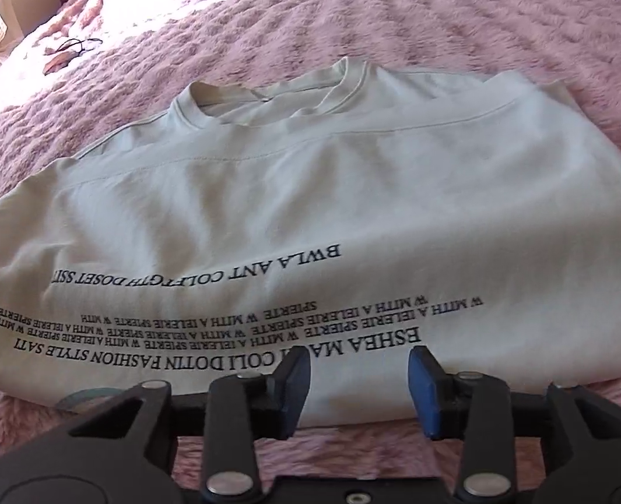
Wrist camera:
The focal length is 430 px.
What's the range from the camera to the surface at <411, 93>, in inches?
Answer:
It's roughly 13.2 inches from the lens.
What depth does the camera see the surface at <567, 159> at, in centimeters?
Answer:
I'd say 21.1 centimeters.
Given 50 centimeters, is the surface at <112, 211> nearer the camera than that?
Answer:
yes
